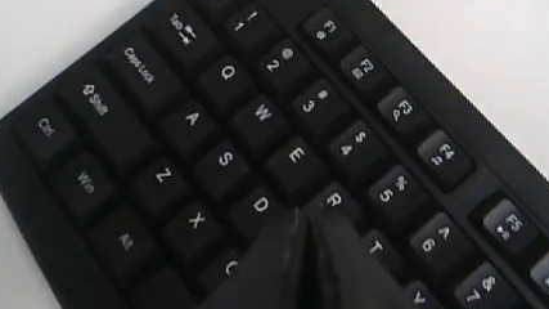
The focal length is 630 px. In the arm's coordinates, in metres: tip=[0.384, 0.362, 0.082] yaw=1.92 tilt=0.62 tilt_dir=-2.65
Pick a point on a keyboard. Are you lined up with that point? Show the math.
Keyboard: at (261, 92)
Going straight down, the gripper lands at: (325, 279)
Gap right in the image ≈ -0.021 m
Gap up in the image ≈ 0.060 m
Image right, in the arm's axes = (cos(yaw), sin(yaw)) = (cos(1.92), sin(1.92)) = (-0.342, 0.940)
Image up, in the arm's axes = (-sin(yaw), cos(yaw)) = (-0.940, -0.342)
Move = gap right × image right + gap up × image up = -0.021 × (-0.342, 0.940) + 0.060 × (-0.940, -0.342) = (-0.049, -0.040) m
Goal = tip + move = (0.384, 0.362) + (-0.049, -0.040) = (0.335, 0.322) m
Length of the move = √((-0.049)² + (-0.040)²) = 0.063 m
Lined up (within 0.02 m)? 0.063 ≥ 0.02, so no
